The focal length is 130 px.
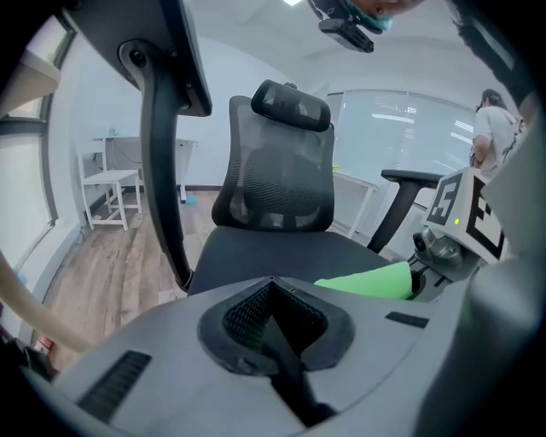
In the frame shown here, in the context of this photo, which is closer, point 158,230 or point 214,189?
point 158,230

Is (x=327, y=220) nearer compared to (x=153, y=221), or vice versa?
(x=153, y=221)

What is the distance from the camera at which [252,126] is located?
440 mm

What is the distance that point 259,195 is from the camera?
17.26 inches

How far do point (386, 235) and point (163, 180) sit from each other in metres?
0.555

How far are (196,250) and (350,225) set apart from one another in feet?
7.003

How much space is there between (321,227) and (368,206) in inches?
69.63

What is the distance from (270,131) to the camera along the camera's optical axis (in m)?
0.462

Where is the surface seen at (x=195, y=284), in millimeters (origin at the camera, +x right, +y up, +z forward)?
(-99, -91, 144)

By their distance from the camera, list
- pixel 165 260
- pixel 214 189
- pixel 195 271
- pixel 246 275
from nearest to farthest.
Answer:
pixel 195 271 < pixel 246 275 < pixel 165 260 < pixel 214 189

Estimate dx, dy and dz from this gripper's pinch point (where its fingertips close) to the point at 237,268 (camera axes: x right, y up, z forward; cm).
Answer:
(-6.3, -3.5, 9.4)

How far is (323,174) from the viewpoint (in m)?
0.521

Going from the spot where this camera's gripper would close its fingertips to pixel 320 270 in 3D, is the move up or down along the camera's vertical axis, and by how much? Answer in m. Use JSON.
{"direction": "down", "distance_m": 0.062}

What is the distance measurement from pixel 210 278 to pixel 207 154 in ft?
6.912

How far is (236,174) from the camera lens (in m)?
0.398

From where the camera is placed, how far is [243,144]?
42.1 centimetres

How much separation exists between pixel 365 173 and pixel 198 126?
2.615 meters

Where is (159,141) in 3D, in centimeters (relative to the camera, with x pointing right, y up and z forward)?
(-11.4, 7.6, 9.6)

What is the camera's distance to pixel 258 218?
0.486m

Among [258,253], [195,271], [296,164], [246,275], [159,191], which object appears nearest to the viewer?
[159,191]

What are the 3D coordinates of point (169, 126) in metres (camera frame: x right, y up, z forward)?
(-0.112, 0.099, 0.103)

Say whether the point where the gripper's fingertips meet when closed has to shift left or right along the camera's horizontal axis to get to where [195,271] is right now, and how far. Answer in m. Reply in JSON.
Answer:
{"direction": "left", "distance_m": 0.119}

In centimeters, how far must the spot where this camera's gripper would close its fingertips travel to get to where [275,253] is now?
17.3

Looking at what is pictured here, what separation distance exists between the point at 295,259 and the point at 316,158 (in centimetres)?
45.3

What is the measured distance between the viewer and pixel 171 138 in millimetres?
116

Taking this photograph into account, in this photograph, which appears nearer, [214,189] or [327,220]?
[327,220]

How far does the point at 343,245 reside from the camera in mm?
375
